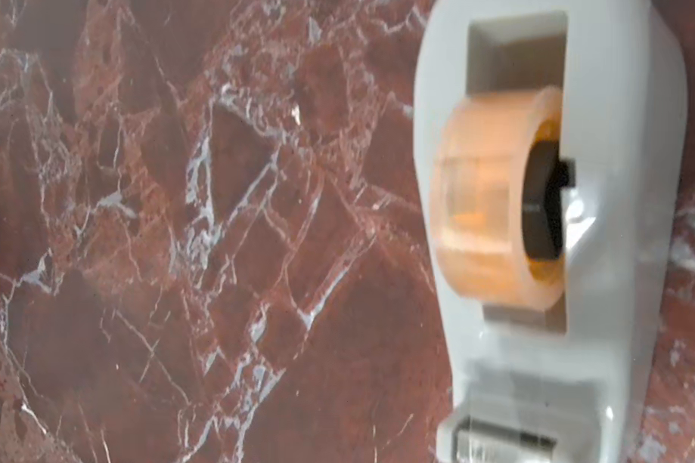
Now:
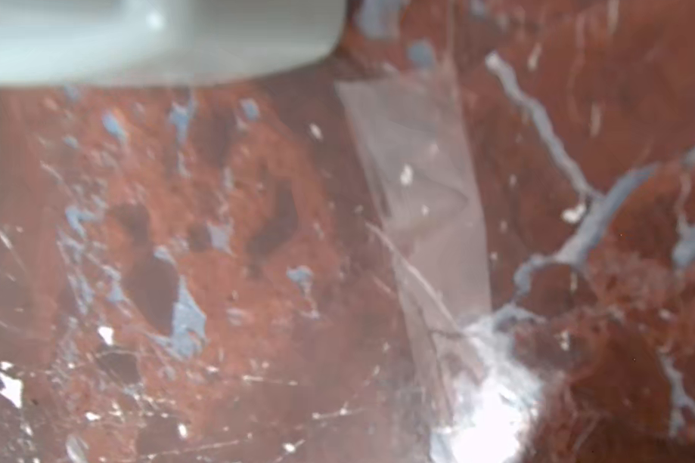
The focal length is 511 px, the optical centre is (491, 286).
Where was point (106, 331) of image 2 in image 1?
out of view
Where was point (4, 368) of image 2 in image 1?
out of view
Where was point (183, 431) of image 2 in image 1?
out of view
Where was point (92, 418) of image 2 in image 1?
out of view
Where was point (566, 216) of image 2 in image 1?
out of view
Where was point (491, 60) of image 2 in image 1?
out of view
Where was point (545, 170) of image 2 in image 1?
out of view
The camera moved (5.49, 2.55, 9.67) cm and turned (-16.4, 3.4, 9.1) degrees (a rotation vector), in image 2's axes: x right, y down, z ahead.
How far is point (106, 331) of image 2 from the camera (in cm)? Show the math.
In image 1: out of view, so can't triangulate
Depth by eye ≈ 11.0 cm
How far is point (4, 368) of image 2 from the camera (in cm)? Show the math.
In image 1: out of view, so can't triangulate
Depth by eye ≈ 13.1 cm
